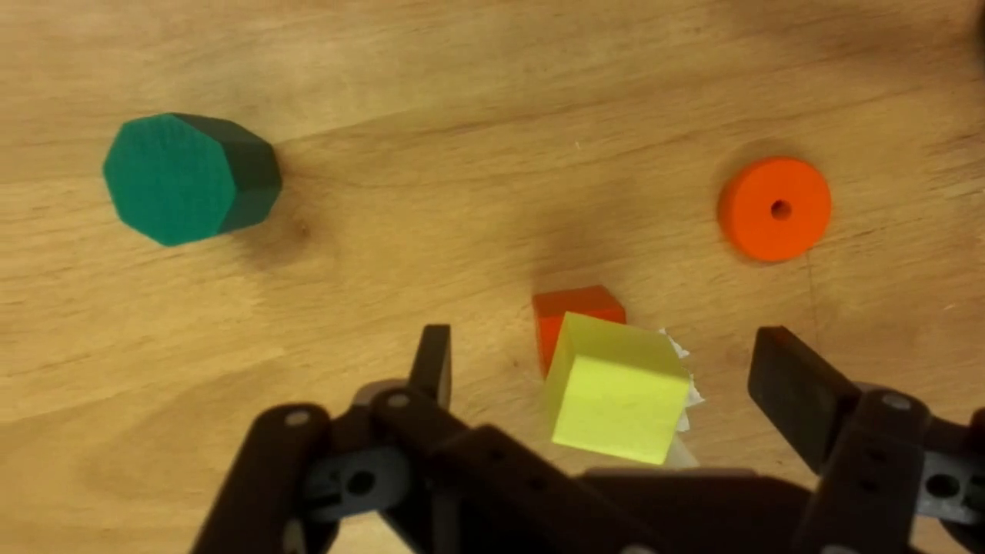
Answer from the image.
**How far from the camera would you say the small yellow cube near (620, 392) is?**
15.3 centimetres

**Depth to the like-made red cube near (555, 320), please.**
18.3 centimetres

**Could you tell me the width of the small yellow cube near (620, 392)?**
4.0 centimetres

